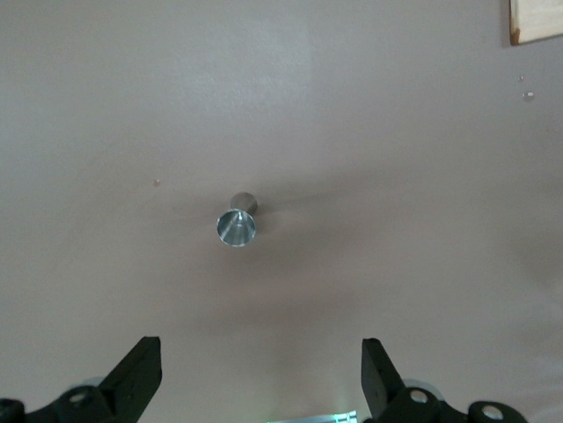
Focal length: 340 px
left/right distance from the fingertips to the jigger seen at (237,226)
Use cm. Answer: left: 5.0
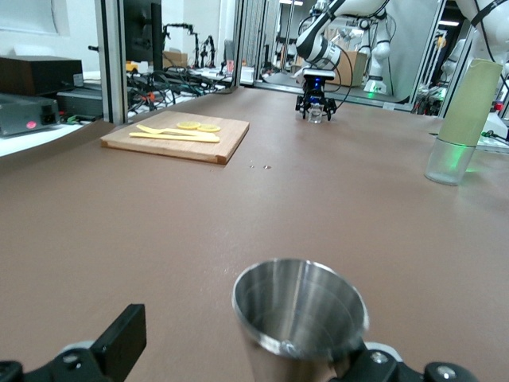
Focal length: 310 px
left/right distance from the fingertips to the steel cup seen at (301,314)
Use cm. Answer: right: 3.2
